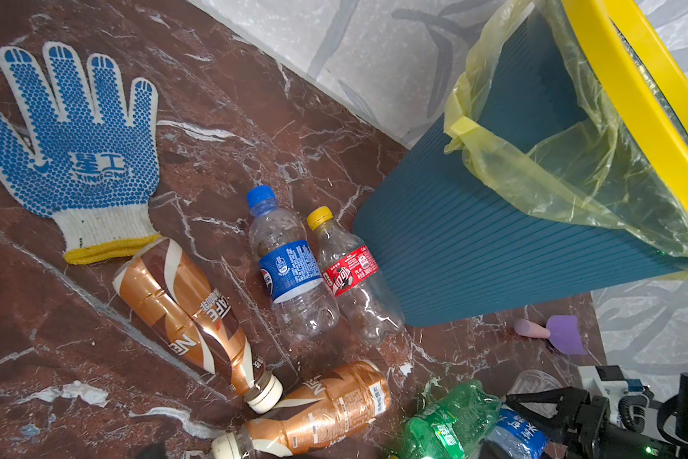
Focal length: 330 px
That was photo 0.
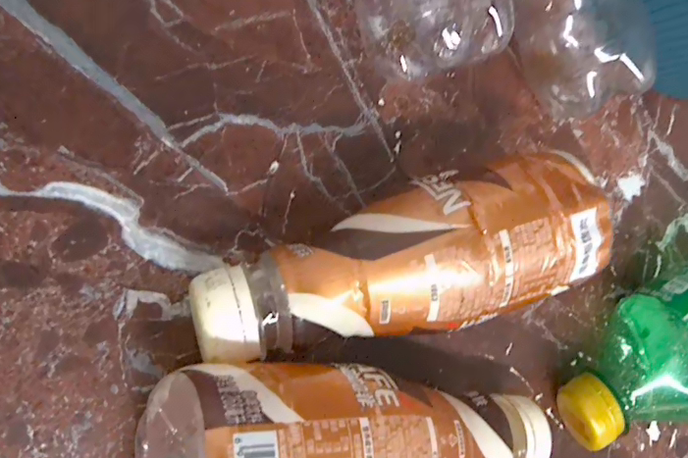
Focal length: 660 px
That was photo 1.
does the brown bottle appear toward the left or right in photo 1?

Right

